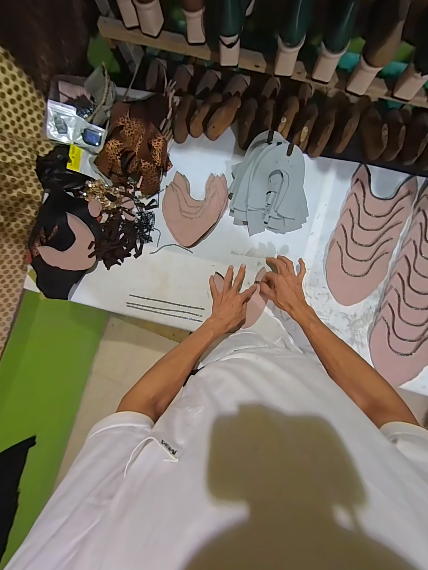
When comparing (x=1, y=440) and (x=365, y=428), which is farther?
(x=1, y=440)

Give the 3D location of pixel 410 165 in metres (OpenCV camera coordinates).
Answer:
(0.527, -0.319, 0.587)

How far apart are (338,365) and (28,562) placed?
443mm

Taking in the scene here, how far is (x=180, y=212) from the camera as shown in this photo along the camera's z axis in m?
0.66

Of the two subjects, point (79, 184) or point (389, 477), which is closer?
point (389, 477)

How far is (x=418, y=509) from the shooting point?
16.2 cm

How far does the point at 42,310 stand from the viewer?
930 millimetres

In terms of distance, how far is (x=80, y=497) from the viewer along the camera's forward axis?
206 millimetres

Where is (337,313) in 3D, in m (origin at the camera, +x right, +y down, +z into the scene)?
(0.349, 0.080, 0.619)

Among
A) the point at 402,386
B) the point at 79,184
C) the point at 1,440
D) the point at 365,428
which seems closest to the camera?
the point at 365,428

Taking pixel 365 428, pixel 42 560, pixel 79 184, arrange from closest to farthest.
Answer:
pixel 42 560 → pixel 365 428 → pixel 79 184

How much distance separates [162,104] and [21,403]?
1.36m

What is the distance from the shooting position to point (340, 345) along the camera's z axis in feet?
1.41

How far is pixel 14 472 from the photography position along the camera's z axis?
1.13 m

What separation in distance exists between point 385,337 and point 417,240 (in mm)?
275

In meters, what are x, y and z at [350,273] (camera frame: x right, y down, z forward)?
(0.384, -0.033, 0.617)

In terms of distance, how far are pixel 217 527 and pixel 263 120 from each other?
763 millimetres

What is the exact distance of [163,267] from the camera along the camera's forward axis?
2.194 feet

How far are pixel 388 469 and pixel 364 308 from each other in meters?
0.51

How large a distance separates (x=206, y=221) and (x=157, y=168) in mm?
206

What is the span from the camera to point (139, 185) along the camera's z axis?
657mm

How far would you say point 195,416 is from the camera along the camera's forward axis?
0.29 m

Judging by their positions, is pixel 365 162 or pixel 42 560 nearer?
pixel 42 560
